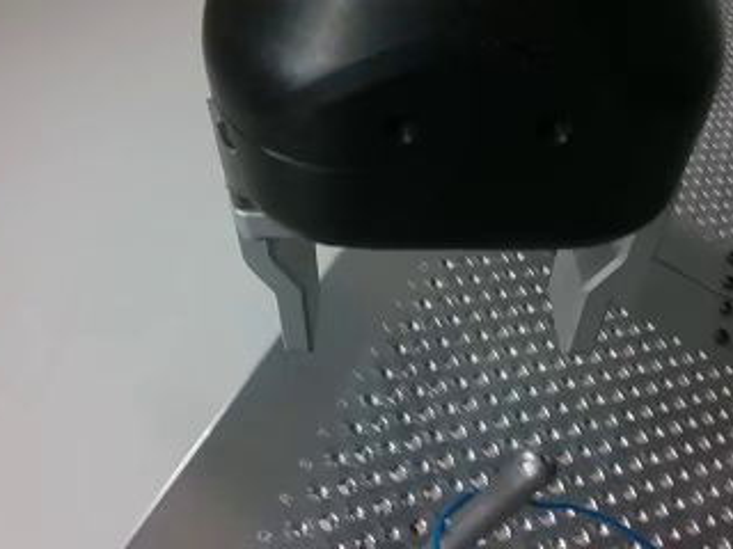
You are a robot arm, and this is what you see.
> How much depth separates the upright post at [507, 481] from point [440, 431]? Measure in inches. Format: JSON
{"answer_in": 6.7}
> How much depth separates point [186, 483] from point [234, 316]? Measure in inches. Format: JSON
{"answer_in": 2.6}
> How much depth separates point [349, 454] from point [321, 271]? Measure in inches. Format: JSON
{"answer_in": 2.8}
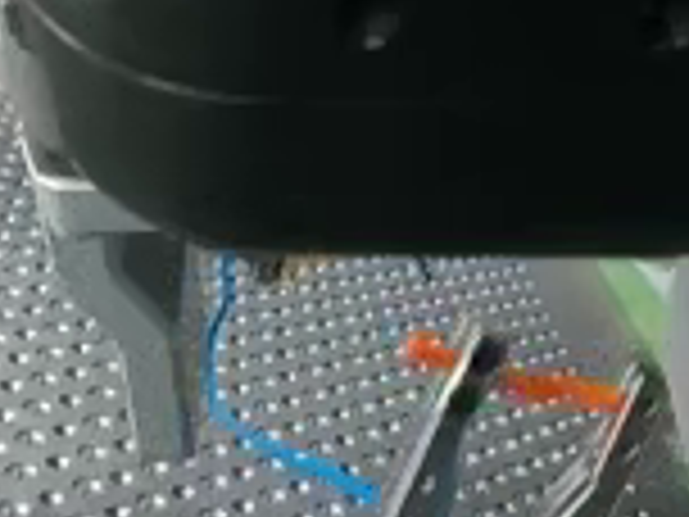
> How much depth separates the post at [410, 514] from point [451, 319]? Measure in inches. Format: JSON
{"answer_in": 17.8}
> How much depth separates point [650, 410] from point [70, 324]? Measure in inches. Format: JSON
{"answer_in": 12.8}
